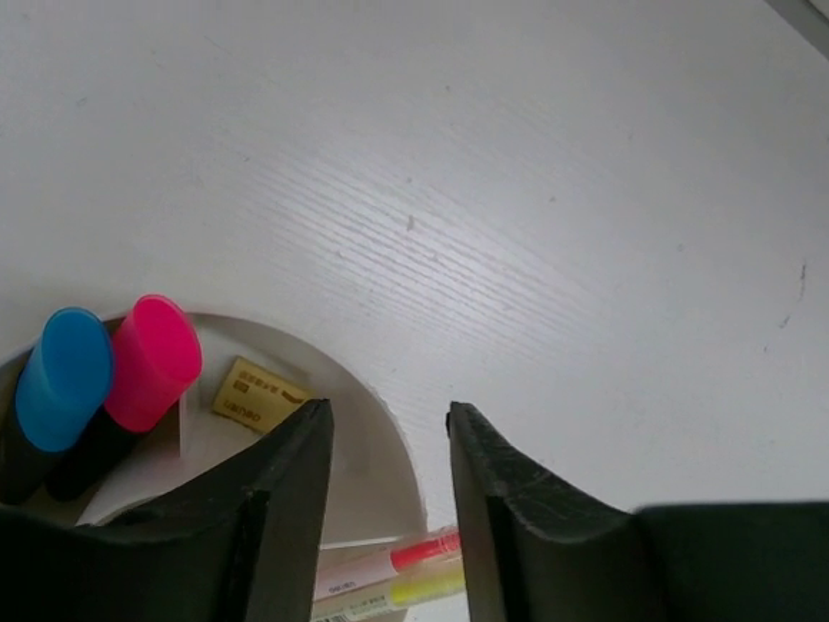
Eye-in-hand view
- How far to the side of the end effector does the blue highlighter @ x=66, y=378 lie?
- Left 7.7 cm.
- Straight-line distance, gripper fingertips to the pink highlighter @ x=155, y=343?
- 6.2 cm.
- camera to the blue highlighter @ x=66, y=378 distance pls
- 13.3 cm.
